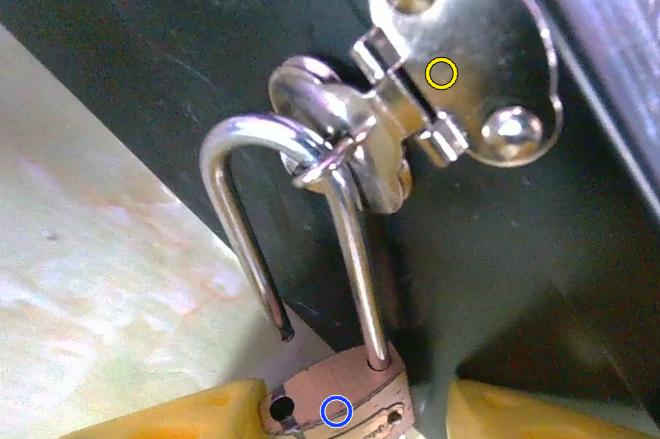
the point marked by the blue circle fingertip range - 14 mm.
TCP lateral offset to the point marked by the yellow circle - Right by 9 mm.
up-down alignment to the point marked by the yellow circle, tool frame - Up by 65 mm.
